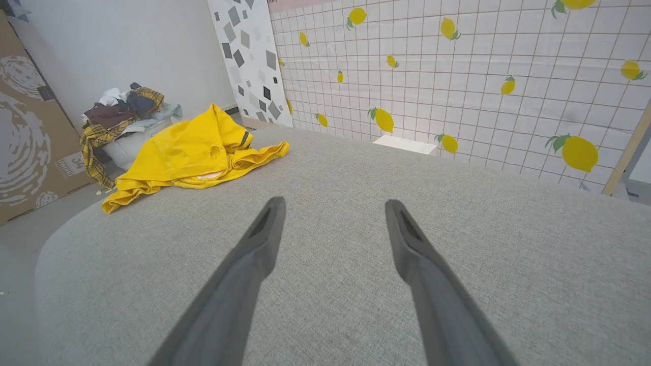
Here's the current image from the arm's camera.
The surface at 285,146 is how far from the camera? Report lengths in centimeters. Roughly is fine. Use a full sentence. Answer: As far as I can tell, the surface at 285,146 is 43 cm from the camera.
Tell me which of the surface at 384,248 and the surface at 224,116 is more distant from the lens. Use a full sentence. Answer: Of the surface at 384,248 and the surface at 224,116, the camera is farther from the surface at 224,116.
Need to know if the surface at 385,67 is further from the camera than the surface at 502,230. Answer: yep
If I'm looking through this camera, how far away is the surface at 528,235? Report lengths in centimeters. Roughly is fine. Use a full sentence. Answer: The distance from the camera to the surface at 528,235 is 23 cm.
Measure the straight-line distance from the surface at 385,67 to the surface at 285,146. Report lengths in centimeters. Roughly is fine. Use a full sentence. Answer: The direct distance between the surface at 385,67 and the surface at 285,146 works out to 62 cm.
